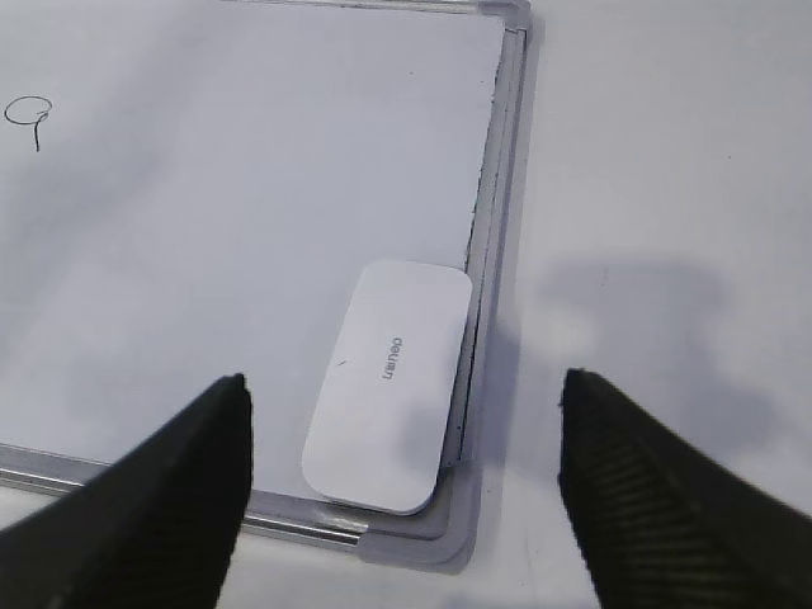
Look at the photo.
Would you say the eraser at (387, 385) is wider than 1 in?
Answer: yes
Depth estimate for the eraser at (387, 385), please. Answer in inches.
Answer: 12.8
